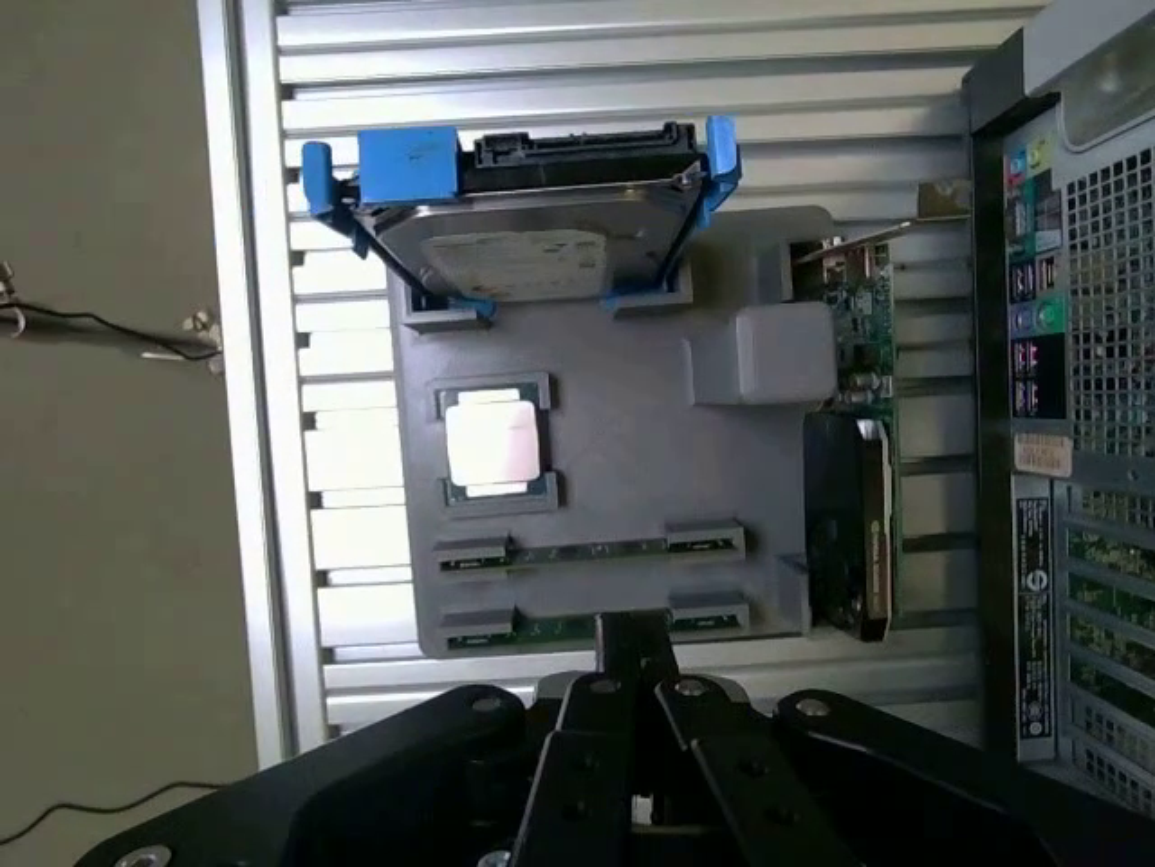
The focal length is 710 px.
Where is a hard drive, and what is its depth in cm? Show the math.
Pixel: (518, 217)
Edges: (327, 223), (715, 206)
Apparent size = √((715 − 327)² + (223 − 206)²) = 388 px
True size ≈ 11.3 cm
Distance = focal length × true size ÷ apparent size = 710 × 11.3 ÷ 388 = 20.7 cm
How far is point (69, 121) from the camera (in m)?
1.24
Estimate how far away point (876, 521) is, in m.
0.28
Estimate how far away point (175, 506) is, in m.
1.24
